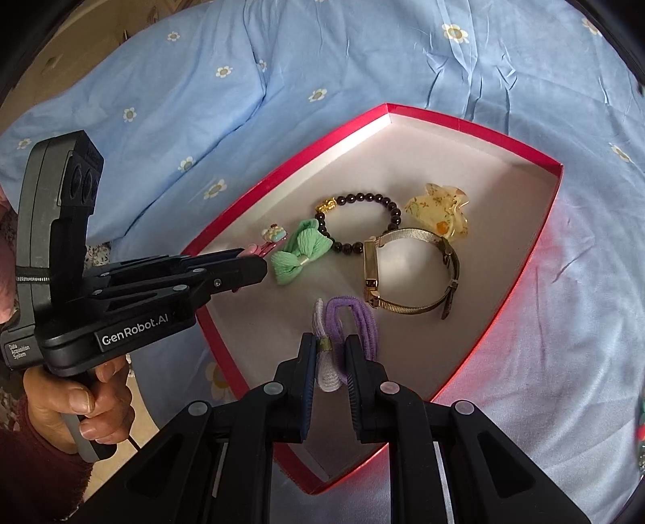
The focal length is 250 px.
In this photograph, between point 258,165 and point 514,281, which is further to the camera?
point 258,165

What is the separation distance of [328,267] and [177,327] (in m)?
0.106

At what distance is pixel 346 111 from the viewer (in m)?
0.361

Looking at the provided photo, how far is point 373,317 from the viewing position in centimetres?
14.0

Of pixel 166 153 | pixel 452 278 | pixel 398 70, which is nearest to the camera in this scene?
pixel 452 278

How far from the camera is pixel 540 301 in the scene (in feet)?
0.351

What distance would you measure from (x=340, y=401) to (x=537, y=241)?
0.142m

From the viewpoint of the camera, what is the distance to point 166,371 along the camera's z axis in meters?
0.211

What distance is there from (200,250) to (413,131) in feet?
0.839

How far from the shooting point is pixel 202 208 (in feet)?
1.130

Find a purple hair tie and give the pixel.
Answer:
(355, 323)

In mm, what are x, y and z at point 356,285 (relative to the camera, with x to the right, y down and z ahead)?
(18, 6, 156)

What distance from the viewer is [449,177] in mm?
183

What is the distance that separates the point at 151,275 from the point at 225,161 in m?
0.374

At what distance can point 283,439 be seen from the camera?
0.063m

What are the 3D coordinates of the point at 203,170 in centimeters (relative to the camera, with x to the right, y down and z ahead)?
(-26.6, -22.7, 44.8)

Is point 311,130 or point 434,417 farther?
point 311,130

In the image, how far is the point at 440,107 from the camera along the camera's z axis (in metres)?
0.289
